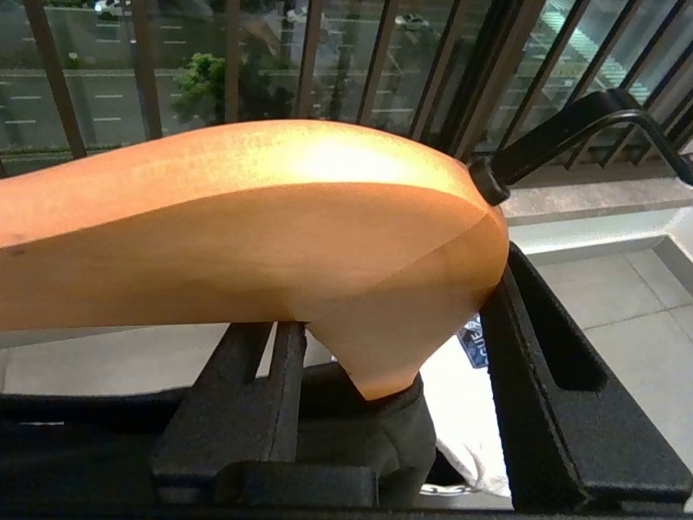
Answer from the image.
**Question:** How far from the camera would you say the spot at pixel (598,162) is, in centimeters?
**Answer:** Maybe 130.0 centimeters.

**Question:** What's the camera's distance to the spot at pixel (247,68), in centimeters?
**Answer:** The spot at pixel (247,68) sits about 80.0 centimeters away.

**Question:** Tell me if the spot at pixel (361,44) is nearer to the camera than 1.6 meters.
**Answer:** yes

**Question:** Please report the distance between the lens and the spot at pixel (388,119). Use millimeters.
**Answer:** Depth: 990 millimeters.

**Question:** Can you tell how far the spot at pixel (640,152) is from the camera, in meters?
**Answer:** That's 1.312 meters.

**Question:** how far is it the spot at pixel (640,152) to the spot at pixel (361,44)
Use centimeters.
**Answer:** About 93.4 centimeters, straight-line.

